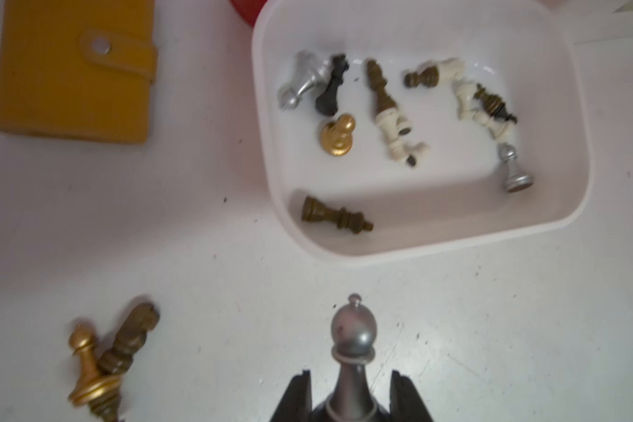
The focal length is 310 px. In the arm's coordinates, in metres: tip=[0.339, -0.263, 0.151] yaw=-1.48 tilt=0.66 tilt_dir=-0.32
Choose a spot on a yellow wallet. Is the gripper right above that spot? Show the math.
Yellow wallet: pixel (73, 45)
Spot straight below the gripper: (347, 393)
Gap right in the image ≈ -0.139 m
Gap up in the image ≈ 0.161 m
Image right, in the arm's axes = (cos(yaw), sin(yaw)) = (cos(-1.48), sin(-1.48)) = (0.091, -0.996)
Image up, in the arm's axes = (-sin(yaw), cos(yaw)) = (0.996, 0.091)
Move = gap right × image right + gap up × image up = -0.139 × (0.091, -0.996) + 0.161 × (0.996, 0.091) = (0.148, 0.153) m
Goal = tip + move = (0.339, -0.263) + (0.148, 0.153) = (0.487, -0.110) m
Distance to move = √(0.148² + 0.153²) = 0.213 m
Lined up (within 0.02 m)? 0.213 ≥ 0.02, so no
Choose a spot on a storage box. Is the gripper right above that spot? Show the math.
Storage box: pixel (433, 202)
Spot straight below the gripper: (347, 393)
Gap right in the image ≈ 0.118 m
Gap up in the image ≈ 0.086 m
Image right, in the arm's axes = (cos(yaw), sin(yaw)) = (cos(-1.48), sin(-1.48)) = (0.091, -0.996)
Image up, in the arm's axes = (-sin(yaw), cos(yaw)) = (0.996, 0.091)
Move = gap right × image right + gap up × image up = 0.118 × (0.091, -0.996) + 0.086 × (0.996, 0.091) = (0.096, -0.110) m
Goal = tip + move = (0.339, -0.263) + (0.096, -0.110) = (0.435, -0.373) m
Distance to move = √(0.096² + (-0.110)²) = 0.146 m
Lined up (within 0.02 m)? 0.146 ≥ 0.02, so no
